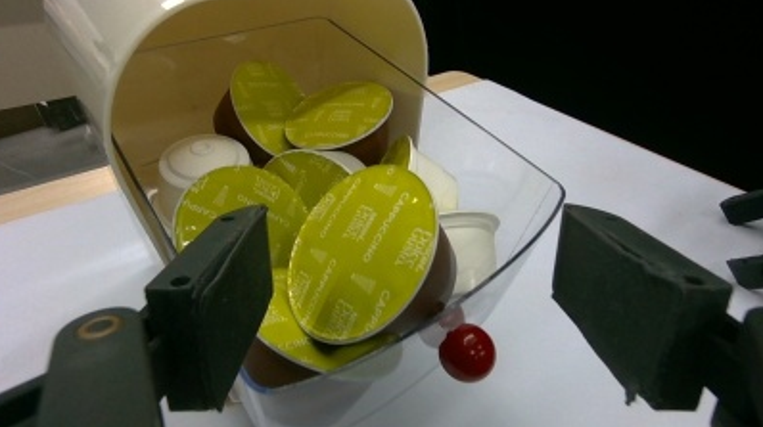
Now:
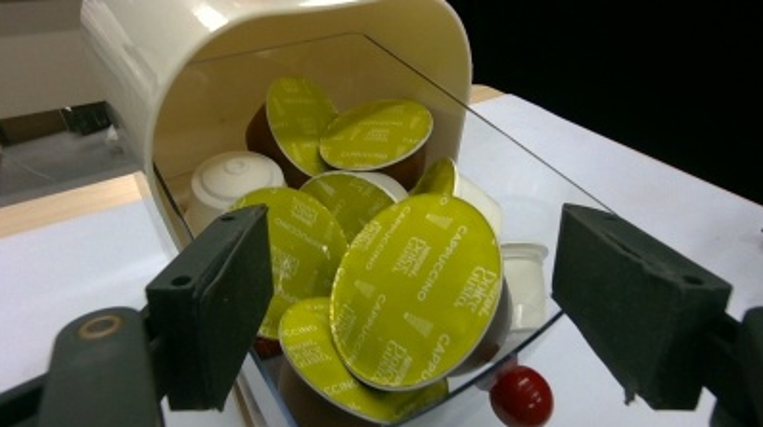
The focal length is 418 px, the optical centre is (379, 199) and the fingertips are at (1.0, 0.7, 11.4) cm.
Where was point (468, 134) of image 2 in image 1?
[428, 114]
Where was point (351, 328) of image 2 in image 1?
[306, 291]
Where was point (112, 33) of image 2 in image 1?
[79, 25]
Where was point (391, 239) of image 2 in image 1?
[342, 208]
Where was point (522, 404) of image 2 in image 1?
[467, 358]
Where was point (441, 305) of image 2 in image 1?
[384, 264]
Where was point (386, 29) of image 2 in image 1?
[347, 13]
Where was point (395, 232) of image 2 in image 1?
[347, 202]
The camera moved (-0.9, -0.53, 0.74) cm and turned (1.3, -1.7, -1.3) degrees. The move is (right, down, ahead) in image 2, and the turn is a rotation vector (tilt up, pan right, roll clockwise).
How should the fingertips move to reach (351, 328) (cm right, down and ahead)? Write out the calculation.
Same point in image 1: (306, 291)
Lens distortion: small
Without the rotation = (306, 291) rotated by (-1.3, 1.7, 1.3) degrees = (316, 299)
Shift in x = 316 - 351 = -35 px
Pixels from centre = 316 - 379 = -63 px
Depth = (focal length * move right - pixels from centre * move ahead) / shift = (418 * (-0.9) - (-63) * 0.74) / (-35) = (-376.2 - (-46.62)) / (-35) = -329.58 / (-35) = 9.4 cm
Right of the camera = (x - centre x) * depth / focal length = (351 - 379) * 9.4 / 418 = -0.6 cm
Down from the camera = (y - centre y) * depth / focal length = (328 - 199) * 9.4 / 418 = 2.9 cm
From the fingertips = (right, down, depth) - fingertips = (-0.6, 2.9, 9.4) - (1.0, 0.7, 11.4) = (-1.6, 2.2, -2.0) cm
Would the fingertips close on that exact spot? maybe
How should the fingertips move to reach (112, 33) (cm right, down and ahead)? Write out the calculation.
Same point in image 1: (79, 25)
Lens distortion: small
Without the rotation = (79, 25) rotated by (-1.3, 1.7, 1.3) degrees = (104, 33)
Shift in x = 104 - 112 = -8 px, too small to triangulate
Depth by eye ~ 15.3 cm
Right of the camera ~ -9.9 cm
Down from the camera ~ -6.2 cm
From the fingertips = (right, down, depth) - fingertips = (-9.9, -6.2, 15.3) - (1.0, 0.7, 11.4) = (-10.9, -6.9, 3.9) cm
Would the fingertips close on that exact spot? no
